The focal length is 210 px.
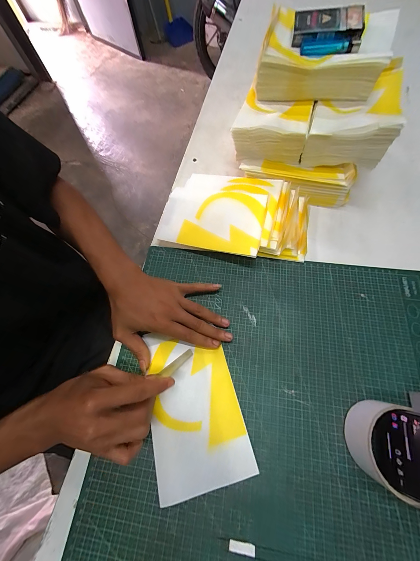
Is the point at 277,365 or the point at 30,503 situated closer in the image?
the point at 277,365

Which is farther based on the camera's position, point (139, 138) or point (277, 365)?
point (139, 138)

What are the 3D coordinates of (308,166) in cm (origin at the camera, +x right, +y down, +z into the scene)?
(17.6, -20.3, 37.5)

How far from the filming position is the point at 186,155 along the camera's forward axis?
1.528 ft

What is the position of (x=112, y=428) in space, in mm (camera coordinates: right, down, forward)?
(-101, 153, 218)

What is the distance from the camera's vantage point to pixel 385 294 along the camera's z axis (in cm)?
32.6

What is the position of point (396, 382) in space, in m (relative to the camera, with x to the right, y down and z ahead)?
(0.249, 0.135, 0.280)

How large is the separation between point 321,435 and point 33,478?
112.2 centimetres

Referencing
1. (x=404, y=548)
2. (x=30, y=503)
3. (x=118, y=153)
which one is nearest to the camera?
(x=404, y=548)

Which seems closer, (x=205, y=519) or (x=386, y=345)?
(x=205, y=519)

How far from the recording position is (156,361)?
304mm

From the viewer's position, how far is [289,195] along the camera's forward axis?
1.196ft

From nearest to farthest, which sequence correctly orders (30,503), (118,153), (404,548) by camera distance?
(404,548)
(30,503)
(118,153)

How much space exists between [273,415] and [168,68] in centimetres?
286.7

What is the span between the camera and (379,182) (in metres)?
0.413

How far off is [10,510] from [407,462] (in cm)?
127.0

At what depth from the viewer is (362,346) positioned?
11.75 inches

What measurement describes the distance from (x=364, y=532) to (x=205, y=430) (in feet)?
0.648

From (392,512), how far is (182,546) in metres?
0.235

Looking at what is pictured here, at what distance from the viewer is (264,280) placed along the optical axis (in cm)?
34.4

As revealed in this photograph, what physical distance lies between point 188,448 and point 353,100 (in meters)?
0.570

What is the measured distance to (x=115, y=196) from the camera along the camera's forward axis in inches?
56.07

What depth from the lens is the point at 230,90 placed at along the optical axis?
565 millimetres
